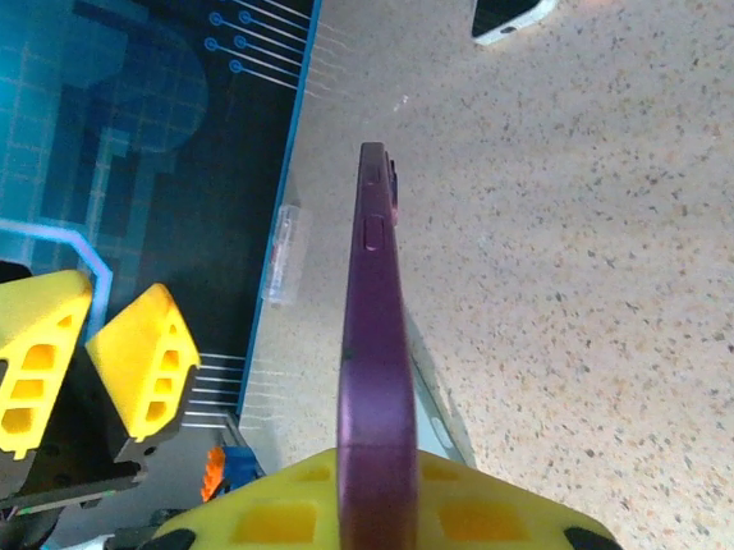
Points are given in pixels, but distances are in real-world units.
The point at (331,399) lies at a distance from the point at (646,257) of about twelve inches.
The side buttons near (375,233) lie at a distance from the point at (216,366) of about twenty-nine inches.
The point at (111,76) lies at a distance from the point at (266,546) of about thirty inches.
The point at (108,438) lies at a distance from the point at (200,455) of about twenty-four inches.
